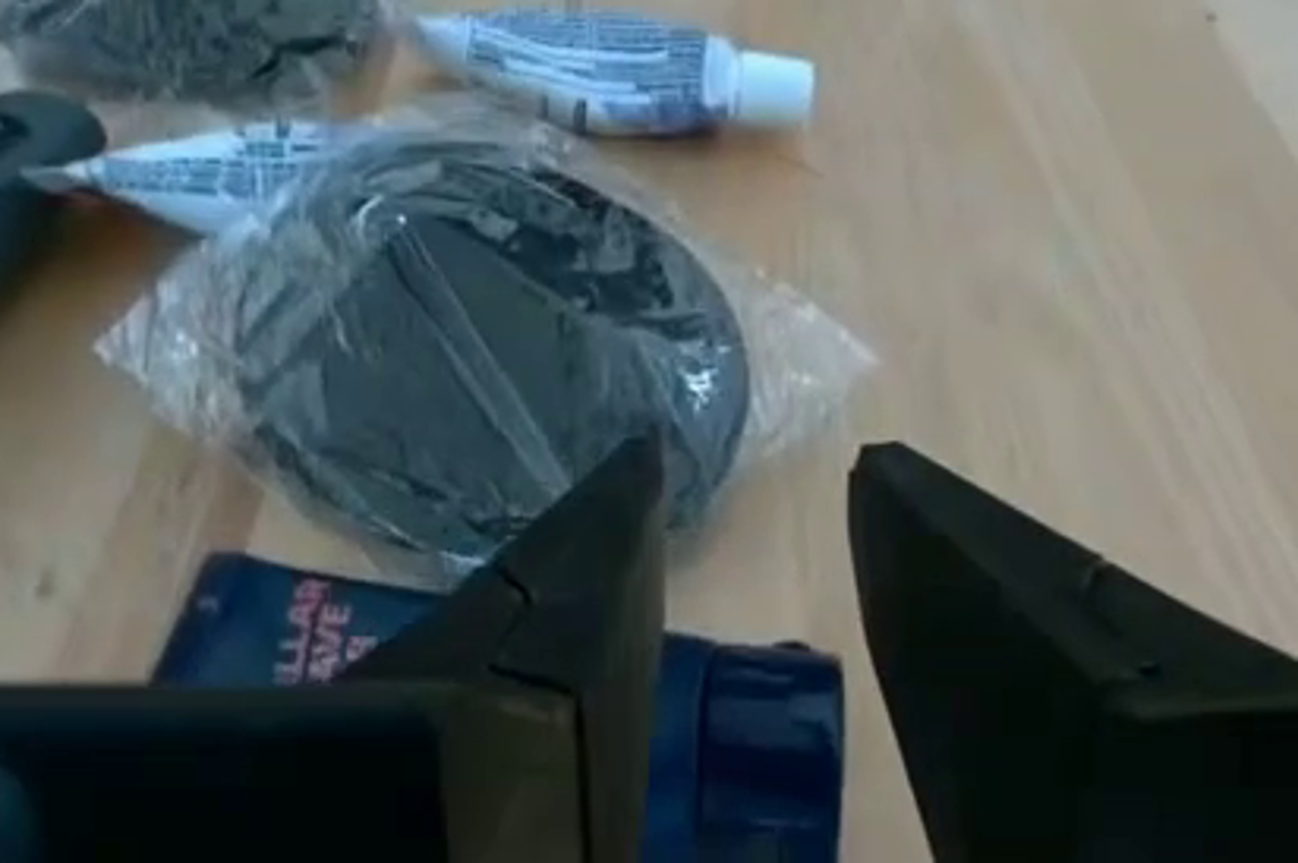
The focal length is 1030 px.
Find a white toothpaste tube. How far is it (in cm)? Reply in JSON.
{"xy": [625, 74], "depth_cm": 23.5}
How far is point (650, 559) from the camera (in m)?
0.082
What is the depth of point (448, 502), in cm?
15.0
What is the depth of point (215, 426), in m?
0.161
